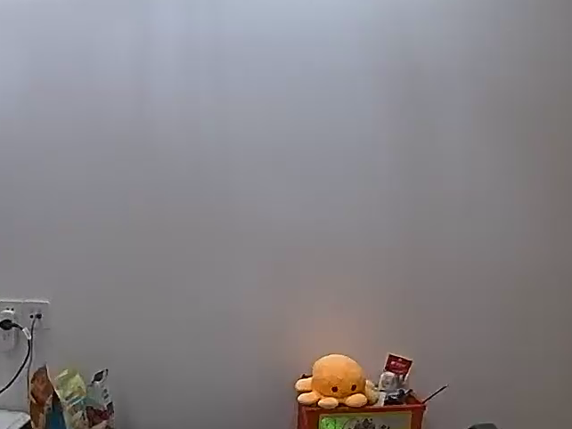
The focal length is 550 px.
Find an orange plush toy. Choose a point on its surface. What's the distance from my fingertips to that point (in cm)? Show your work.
Where the fingertips would meet: at (223, 424), depth ~ 12.9 cm
Orange plush toy: at (340, 384), depth ~ 135.6 cm
Ahead = object depth - fingertip depth = 135.6 - 12.9 = 122.7 cm
Right of the fingertips ~ 30.9 cm
Down from the fingertips ~ 24.6 cm
Distance = sqrt(ahead**2 + right**2 + down**2) = sqrt(122.7**2 + 30.9**2 + 24.6**2) = 128.9 cm
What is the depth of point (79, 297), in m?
1.560
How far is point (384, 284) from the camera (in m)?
1.545
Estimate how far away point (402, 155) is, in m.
1.528
